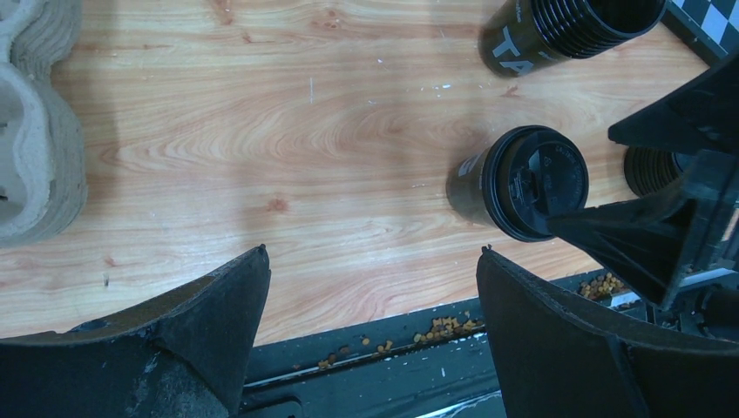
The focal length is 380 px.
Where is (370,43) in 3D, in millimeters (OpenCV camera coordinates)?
(-5, -155, 345)

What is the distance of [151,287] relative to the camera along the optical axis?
0.957 ft

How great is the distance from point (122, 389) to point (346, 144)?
11.50 inches

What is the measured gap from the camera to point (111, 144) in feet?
0.931

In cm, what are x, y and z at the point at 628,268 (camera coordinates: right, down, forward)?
(14.7, 3.3, 21.7)

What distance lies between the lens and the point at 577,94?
416 mm

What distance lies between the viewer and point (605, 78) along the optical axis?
16.87 inches

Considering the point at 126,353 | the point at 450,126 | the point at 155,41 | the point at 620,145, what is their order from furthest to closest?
the point at 620,145
the point at 450,126
the point at 155,41
the point at 126,353

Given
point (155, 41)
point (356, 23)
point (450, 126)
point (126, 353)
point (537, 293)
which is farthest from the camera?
point (450, 126)

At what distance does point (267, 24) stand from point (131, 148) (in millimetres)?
149

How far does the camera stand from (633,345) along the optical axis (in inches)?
2.44

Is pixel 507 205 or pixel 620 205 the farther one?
pixel 507 205

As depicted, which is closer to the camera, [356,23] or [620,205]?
[620,205]

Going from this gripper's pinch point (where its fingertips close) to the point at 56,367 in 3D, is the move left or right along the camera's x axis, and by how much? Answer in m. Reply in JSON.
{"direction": "left", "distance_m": 0.040}

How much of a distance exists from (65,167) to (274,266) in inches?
6.19

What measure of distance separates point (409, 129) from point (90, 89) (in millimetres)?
258

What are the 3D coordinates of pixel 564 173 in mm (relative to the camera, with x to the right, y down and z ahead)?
(143, -30, 286)

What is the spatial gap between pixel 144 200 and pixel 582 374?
312 mm

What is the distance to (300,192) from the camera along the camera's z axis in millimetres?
326

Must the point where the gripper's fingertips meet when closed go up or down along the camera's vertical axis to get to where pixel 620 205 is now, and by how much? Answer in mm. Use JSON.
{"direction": "up", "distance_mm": 21}

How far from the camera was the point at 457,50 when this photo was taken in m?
0.371

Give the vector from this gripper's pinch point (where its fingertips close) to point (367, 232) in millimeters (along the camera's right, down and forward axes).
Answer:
(-7, 0, 195)

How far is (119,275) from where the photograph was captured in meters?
0.286

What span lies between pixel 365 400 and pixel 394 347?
0.055m

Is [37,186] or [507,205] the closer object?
[37,186]

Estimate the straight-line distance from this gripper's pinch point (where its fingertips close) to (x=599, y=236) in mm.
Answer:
146

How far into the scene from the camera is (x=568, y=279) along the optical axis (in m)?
0.432
